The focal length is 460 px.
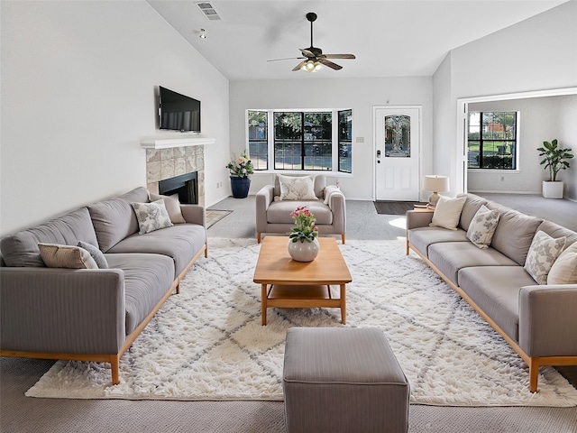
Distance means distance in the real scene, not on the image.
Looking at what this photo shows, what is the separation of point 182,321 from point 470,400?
2.00 meters

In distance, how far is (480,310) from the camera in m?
3.04

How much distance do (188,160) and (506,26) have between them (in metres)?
5.06

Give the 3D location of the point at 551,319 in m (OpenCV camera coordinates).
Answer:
(1.34, 0.53, 2.32)

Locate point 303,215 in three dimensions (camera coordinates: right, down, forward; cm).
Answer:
(12, -1, 377)

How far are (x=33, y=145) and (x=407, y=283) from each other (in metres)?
3.27

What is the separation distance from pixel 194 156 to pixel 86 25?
3511mm

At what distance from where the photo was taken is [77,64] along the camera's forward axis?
400cm

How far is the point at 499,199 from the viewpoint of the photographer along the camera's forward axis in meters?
9.61

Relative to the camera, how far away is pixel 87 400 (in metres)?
2.37

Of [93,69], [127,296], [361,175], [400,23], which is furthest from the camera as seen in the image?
[361,175]

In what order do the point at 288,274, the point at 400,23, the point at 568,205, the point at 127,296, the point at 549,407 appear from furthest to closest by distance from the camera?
the point at 568,205, the point at 400,23, the point at 288,274, the point at 127,296, the point at 549,407

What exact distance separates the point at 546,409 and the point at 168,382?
6.45 ft

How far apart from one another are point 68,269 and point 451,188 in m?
6.47

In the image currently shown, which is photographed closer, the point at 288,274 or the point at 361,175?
the point at 288,274

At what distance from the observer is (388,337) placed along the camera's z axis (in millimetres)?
3066

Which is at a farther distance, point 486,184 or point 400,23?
point 486,184

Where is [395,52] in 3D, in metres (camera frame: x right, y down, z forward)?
(1.83, -2.80, 7.79)

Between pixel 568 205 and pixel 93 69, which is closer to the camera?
pixel 93 69

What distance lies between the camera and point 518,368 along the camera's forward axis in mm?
2645

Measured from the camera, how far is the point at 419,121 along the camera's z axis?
947 cm

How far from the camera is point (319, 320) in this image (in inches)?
132

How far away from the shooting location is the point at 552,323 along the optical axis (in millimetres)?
2328
